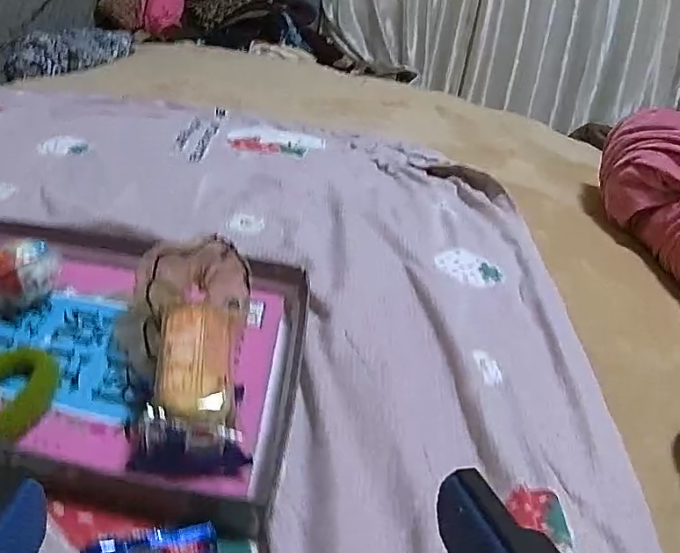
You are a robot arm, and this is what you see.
how far away is pixel x=575, y=394 from the camera in this shot
(Unit: centimeters) No need to be exact. Tell me briefly. Answer: Maybe 42 cm.
Pixel x=655, y=123 vs pixel x=109, y=276, which is nearer the lens? Tell me briefly. Answer: Pixel x=109, y=276, I think.
Does the gap between the lens and pixel x=343, y=309 exceed 20 cm? Write 1 for yes and 0 for no. Answer: 1
Along the viewing direction, how far away is pixel x=494, y=323? (Unit: centimeters) No need to be exact. Tell me briefly. Answer: It's roughly 48 cm from the lens.
How far apart are pixel x=494, y=323 and pixel x=109, y=276 in real space, point to point? (Unit: centimeters) No need to be exact. Tell me briefly. Answer: approx 34 cm
What's the depth of pixel x=42, y=297 in this frame? (Unit: centimeters) No need to be exact. Tell me briefly. Answer: Estimated at 38 cm.
Say the depth of pixel x=313, y=419. (Unit: centimeters) No need to be exact. Tell me briefly. Answer: The depth is 34 cm.
